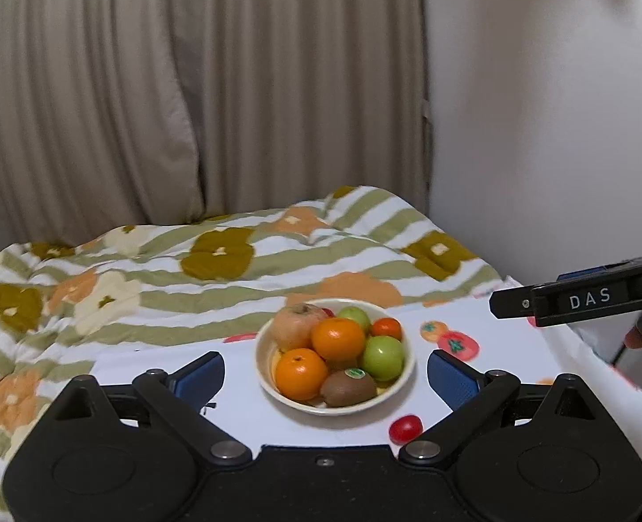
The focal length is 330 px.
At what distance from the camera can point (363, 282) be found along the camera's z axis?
0.865 m

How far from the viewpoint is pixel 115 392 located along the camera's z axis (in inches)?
3.28

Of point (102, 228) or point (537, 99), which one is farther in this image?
point (102, 228)

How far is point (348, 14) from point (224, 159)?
2.690 ft

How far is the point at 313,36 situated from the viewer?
1.143 meters

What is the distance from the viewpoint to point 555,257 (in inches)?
32.33

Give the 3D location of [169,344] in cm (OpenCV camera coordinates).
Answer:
(-37.2, 19.9, 72.8)

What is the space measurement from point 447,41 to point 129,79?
4.131 feet

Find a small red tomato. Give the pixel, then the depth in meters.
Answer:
(406, 428), 0.292 meters

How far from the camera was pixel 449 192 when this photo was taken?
1.351 meters

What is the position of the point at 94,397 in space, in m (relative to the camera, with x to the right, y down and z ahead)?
(-0.064, 0.037, 0.071)

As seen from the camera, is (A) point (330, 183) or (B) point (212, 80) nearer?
(B) point (212, 80)

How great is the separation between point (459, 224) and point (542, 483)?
4.634 feet

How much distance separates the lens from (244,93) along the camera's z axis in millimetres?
1175

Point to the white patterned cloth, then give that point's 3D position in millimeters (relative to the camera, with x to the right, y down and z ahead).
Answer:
(514, 345), at (279, 117, 404)

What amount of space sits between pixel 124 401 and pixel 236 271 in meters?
0.887

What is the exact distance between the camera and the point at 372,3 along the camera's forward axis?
3.575ft

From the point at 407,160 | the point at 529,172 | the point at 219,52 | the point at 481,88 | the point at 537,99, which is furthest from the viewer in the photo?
the point at 407,160

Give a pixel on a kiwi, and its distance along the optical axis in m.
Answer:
(347, 387), 0.318 m

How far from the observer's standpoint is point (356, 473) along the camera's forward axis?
53mm
